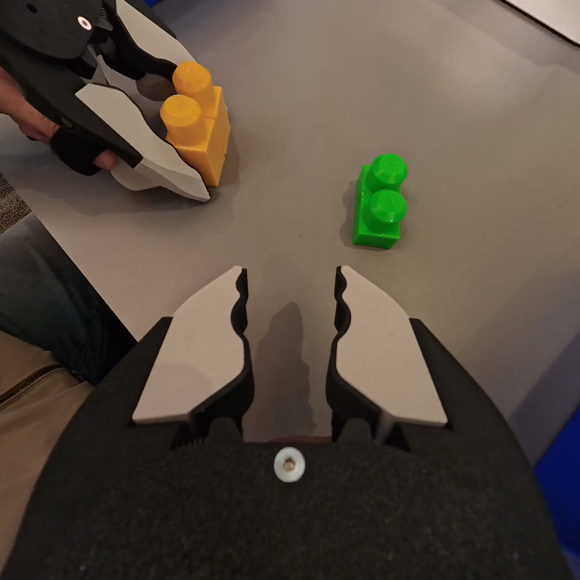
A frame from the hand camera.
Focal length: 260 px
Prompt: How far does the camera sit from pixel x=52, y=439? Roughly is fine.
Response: Looks like 8 in.

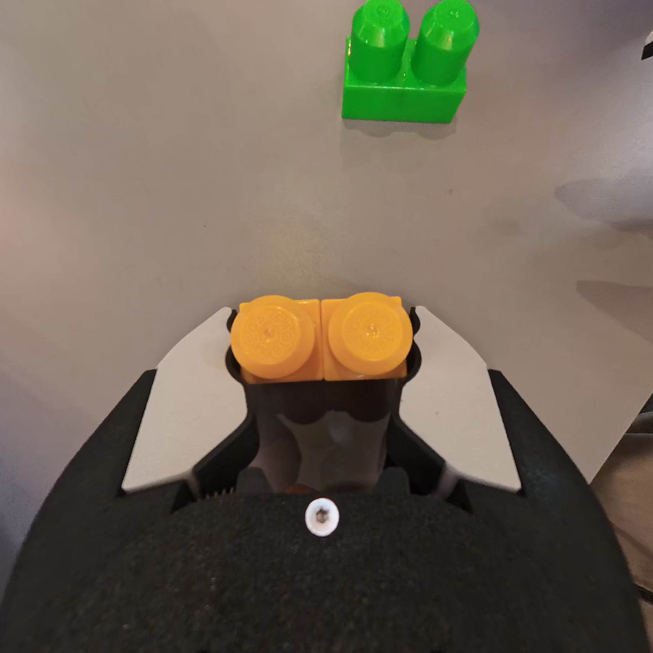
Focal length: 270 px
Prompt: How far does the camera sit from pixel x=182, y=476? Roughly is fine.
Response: Looks like 2 in.

